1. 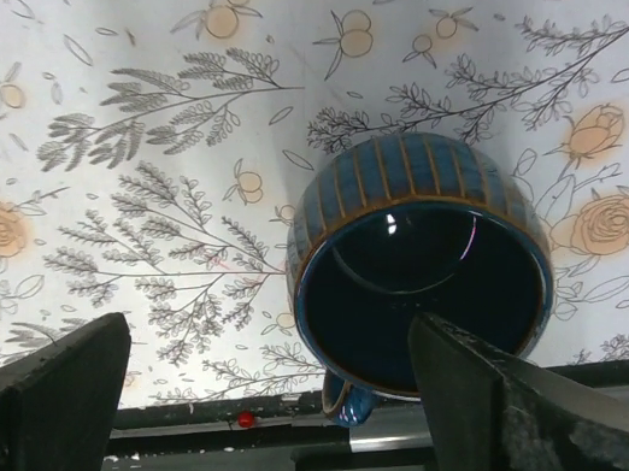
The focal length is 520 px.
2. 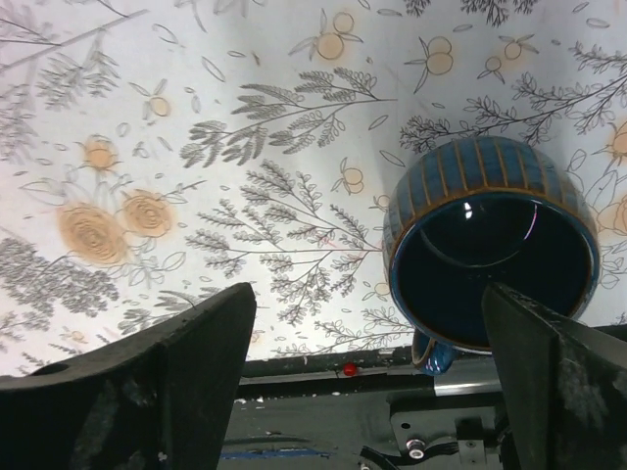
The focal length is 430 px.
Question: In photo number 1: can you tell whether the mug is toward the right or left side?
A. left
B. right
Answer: B

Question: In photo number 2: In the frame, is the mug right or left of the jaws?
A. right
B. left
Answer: A

